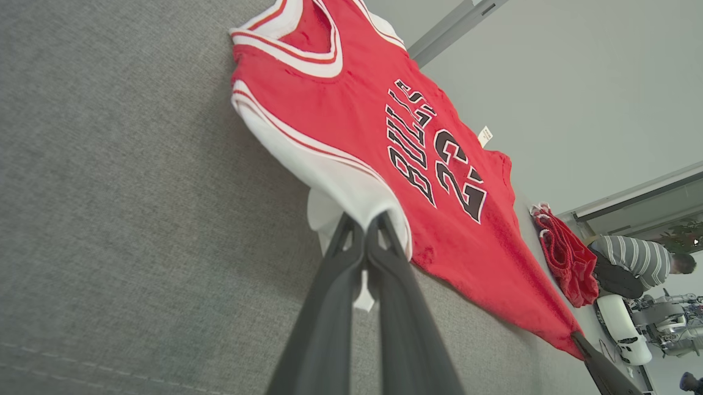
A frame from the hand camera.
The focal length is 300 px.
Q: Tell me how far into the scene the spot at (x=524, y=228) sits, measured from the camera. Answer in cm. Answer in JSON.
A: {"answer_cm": 47.9}
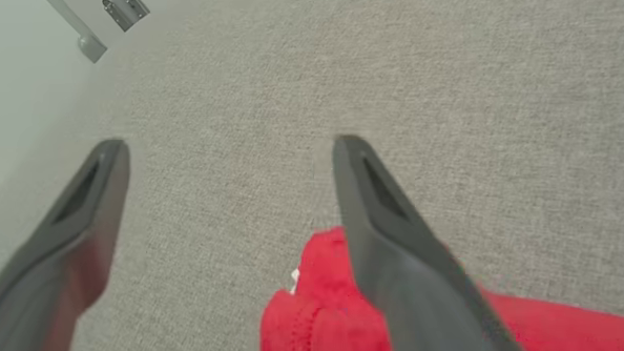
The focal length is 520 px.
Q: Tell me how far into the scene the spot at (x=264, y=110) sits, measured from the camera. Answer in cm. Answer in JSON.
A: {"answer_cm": 31.8}
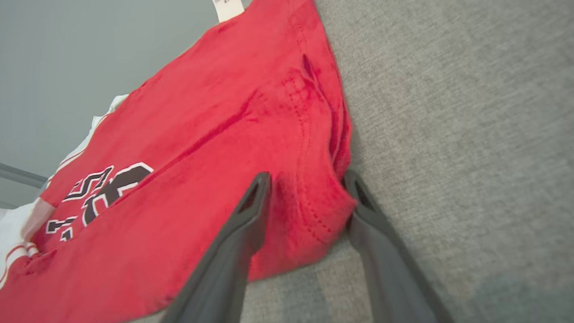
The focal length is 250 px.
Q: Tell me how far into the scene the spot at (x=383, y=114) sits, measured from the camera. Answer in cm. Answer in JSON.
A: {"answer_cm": 10.2}
